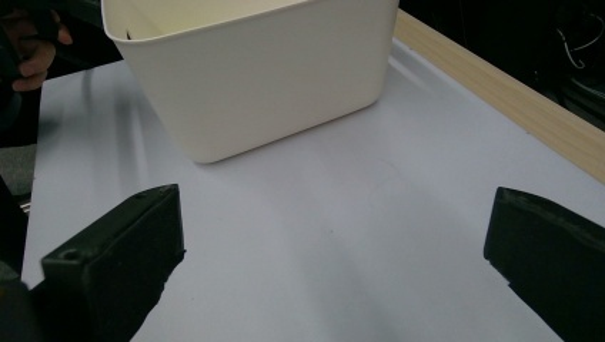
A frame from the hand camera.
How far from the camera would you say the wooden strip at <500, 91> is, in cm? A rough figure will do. 40 centimeters
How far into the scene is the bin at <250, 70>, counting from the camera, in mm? 261 millimeters
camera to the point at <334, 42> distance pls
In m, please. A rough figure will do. 0.27 meters
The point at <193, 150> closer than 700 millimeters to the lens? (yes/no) yes
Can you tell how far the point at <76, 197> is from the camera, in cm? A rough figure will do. 32 centimeters
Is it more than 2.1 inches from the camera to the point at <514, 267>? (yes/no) yes
